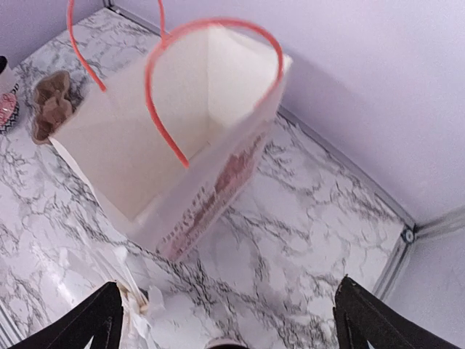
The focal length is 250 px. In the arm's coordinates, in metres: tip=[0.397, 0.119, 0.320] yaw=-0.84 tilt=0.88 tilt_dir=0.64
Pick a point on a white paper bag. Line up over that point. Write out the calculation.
White paper bag: pixel (212, 76)
Spot straight below the gripper: (208, 284)
Gap right in the picture ≈ -0.004 m
Gap up in the picture ≈ 0.250 m
Picture right, in the arm's axes = (cos(yaw), sin(yaw)) = (cos(-0.84), sin(-0.84)) = (0.667, -0.745)
Picture up, in the arm's axes = (-sin(yaw), cos(yaw)) = (0.745, 0.667)
Move = gap right * picture right + gap up * picture up = -0.004 * (0.667, -0.745) + 0.250 * (0.745, 0.667) = (0.184, 0.170) m
Target = tip + move = (0.397, 0.119) + (0.184, 0.170) = (0.581, 0.289) m
Length of the move = sqrt(0.184^2 + 0.170^2) = 0.251 m
Lined up to begin with (within 0.02 m)? 0.251 >= 0.02, so no
